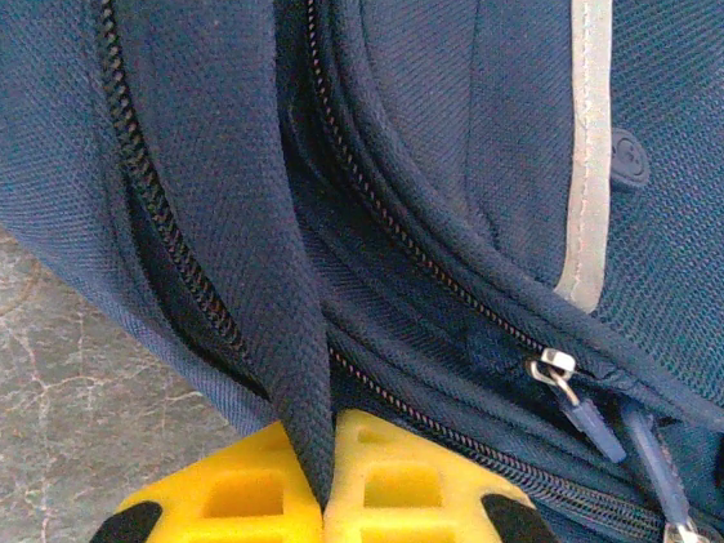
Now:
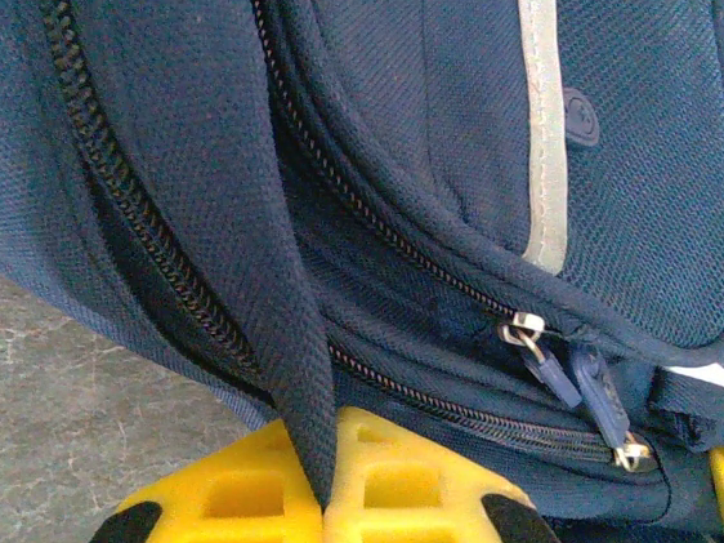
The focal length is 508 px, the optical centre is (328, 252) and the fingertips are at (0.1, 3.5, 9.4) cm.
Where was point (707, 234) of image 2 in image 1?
out of view
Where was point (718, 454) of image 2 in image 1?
out of view
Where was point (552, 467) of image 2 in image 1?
[599, 539]
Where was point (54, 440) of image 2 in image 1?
[127, 484]
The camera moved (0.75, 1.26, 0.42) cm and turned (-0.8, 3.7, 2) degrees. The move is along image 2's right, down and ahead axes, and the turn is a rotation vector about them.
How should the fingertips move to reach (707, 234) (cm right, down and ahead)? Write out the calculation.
Same point in image 1: out of view, so can't triangulate
Depth by eye ≈ 13.6 cm
Right of the camera ≈ 10.3 cm
Down from the camera ≈ -0.5 cm
From the fingertips = (right, down, depth) - fingertips = (10.3, -0.5, 13.6) - (0.1, 3.5, 9.4) = (10.2, -4.0, 4.2) cm
If I closed now, would that point be between the fingertips? no
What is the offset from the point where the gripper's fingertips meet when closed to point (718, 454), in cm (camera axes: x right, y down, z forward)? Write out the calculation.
Same point in image 1: out of view, so can't triangulate
Depth by eye ≈ 16.8 cm
Right of the camera = (x - centre x) * depth / focal length = (718 - 328) * 16.8 / 508 = 12.9 cm
Down from the camera = (y - centre y) * depth / focal length = (454 - 252) * 16.8 / 508 = 6.7 cm
From the fingertips = (right, down, depth) - fingertips = (12.9, 6.7, 16.8) - (0.1, 3.5, 9.4) = (12.8, 3.2, 7.4) cm
If I closed now, would that point be between the fingertips? no
